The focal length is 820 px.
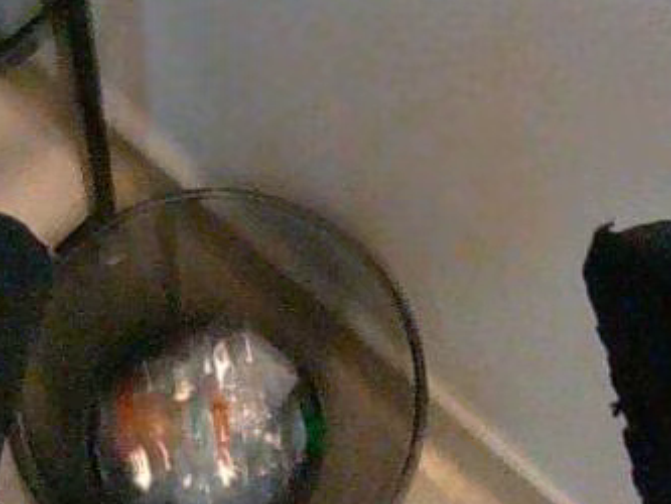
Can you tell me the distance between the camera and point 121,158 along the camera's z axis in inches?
27.37

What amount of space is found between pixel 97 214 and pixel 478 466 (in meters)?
0.385

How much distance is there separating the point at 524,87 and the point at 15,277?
0.300m

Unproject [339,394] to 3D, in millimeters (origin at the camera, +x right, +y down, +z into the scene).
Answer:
(2, 119, 703)

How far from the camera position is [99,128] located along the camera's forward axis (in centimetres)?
56.3

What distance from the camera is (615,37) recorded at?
1.008 ft

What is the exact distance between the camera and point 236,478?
66.9cm

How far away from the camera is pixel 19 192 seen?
2.419ft

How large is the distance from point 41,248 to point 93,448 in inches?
24.19

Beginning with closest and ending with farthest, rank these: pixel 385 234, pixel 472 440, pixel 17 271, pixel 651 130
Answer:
pixel 17 271, pixel 651 130, pixel 385 234, pixel 472 440

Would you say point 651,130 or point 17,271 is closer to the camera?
point 17,271

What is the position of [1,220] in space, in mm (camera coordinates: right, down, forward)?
(-40, -4, 94)

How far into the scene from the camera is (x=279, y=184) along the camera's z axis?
22.52 inches

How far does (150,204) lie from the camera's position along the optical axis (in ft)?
1.884

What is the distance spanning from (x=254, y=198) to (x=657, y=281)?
472mm

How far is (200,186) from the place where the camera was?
673 mm

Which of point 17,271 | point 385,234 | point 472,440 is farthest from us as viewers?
point 472,440

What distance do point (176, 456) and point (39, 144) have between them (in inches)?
12.68

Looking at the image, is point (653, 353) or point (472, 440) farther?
point (472, 440)

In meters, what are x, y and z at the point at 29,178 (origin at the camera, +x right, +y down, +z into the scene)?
(-0.289, -0.069, 0.743)

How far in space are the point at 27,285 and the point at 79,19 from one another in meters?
0.415

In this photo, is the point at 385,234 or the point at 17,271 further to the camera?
the point at 385,234

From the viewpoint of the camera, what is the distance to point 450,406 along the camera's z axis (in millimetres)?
655
